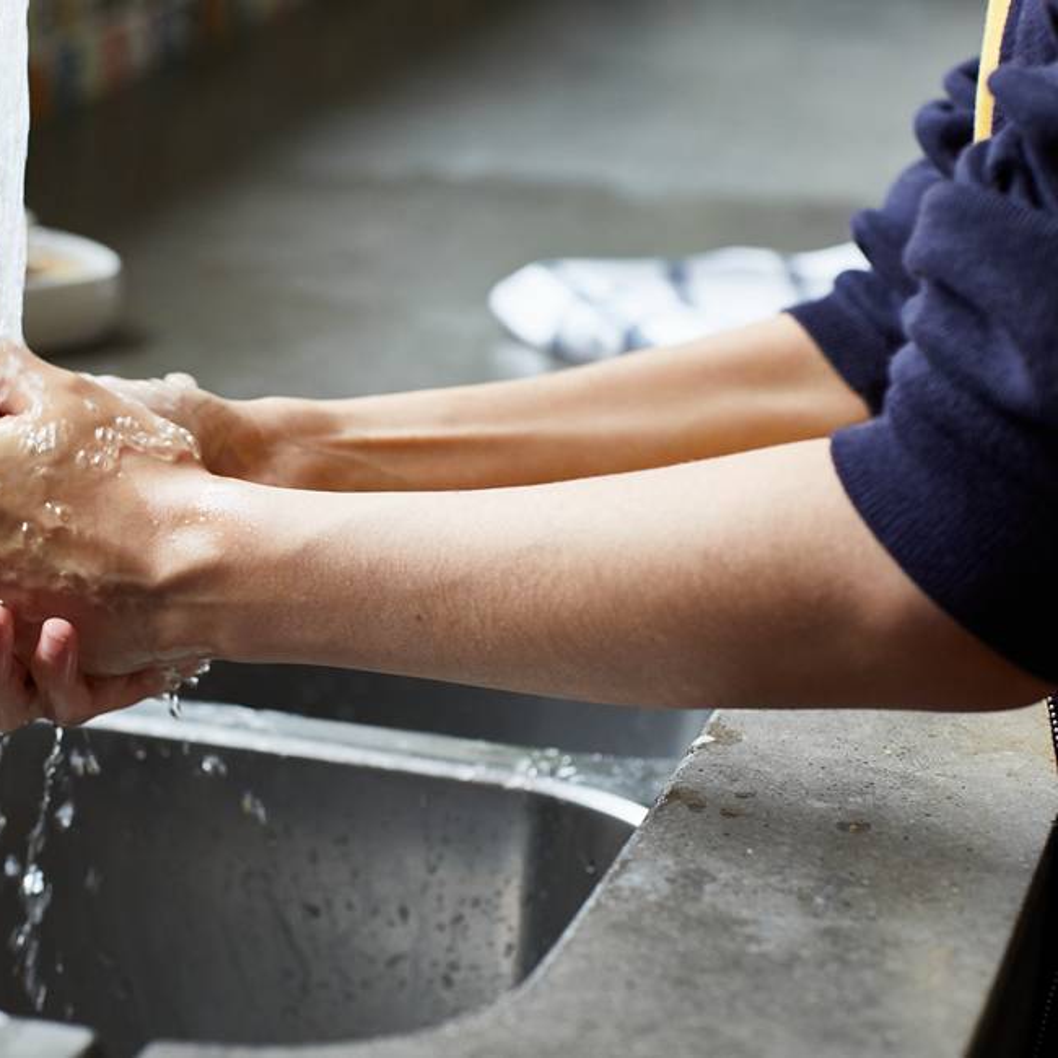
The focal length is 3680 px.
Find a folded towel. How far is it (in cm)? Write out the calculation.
Location: (658, 295)
Endpoints: (495, 314), (866, 266)
Span in pixels = √((866 − 495)² + (314 − 266)²) = 374 px
Real span ≈ 18.0 cm
Depth = focal length × real span / span in pixels = 3680 × 18.0 / 374 = 177.1 cm
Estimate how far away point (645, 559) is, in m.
1.169
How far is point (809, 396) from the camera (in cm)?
142.6
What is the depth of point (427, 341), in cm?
175.5
